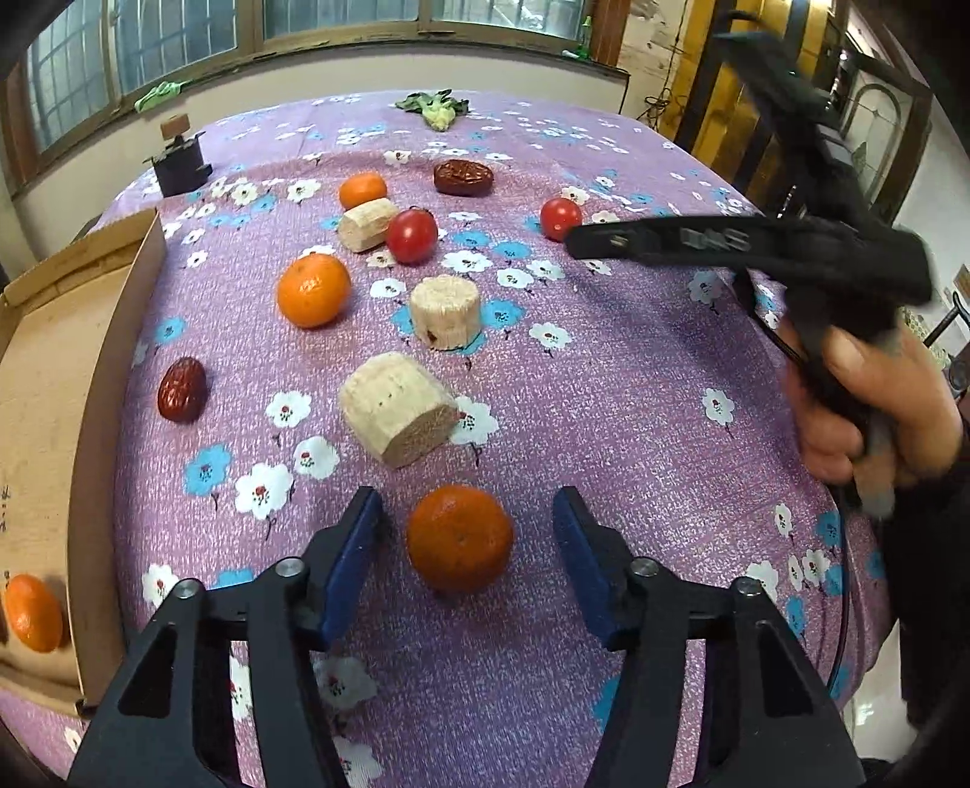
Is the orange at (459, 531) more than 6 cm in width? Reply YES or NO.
NO.
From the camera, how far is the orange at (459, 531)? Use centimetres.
~9.7 cm.
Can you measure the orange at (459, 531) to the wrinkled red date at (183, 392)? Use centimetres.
~12.6 cm.
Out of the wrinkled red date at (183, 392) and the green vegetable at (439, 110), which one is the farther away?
The green vegetable.
